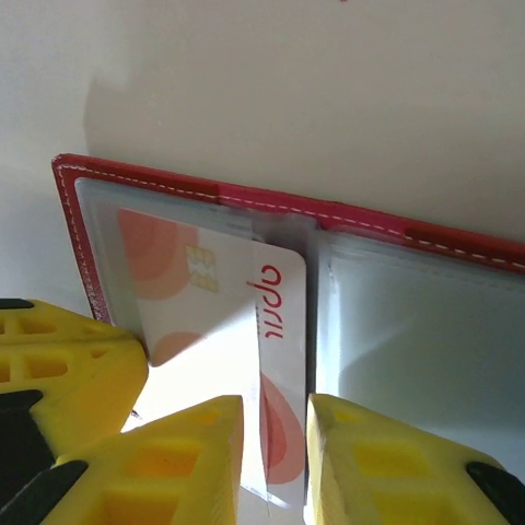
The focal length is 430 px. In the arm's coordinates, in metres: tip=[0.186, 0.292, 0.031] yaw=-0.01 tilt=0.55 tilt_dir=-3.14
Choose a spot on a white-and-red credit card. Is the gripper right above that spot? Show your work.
White-and-red credit card: pixel (278, 296)
Where the gripper would land: (304, 380)
Error right in the image ≈ -0.008 m
Error up in the image ≈ 0.021 m
Image right, in the arm's axes = (cos(yaw), sin(yaw)) = (cos(-0.01), sin(-0.01)) = (1.000, -0.010)
Image up, in the arm's axes = (-sin(yaw), cos(yaw)) = (0.010, 1.000)
Move = error right · image right + error up · image up = -0.008 · (1.000, -0.010) + 0.021 · (0.010, 1.000) = (-0.008, 0.021) m
Goal = tip + move = (0.186, 0.292) + (-0.008, 0.021) = (0.178, 0.313) m
Length of the move = √((-0.008)² + 0.021²) = 0.022 m
Lined up (within 0.02 m)? 0.022 ≥ 0.02, so no
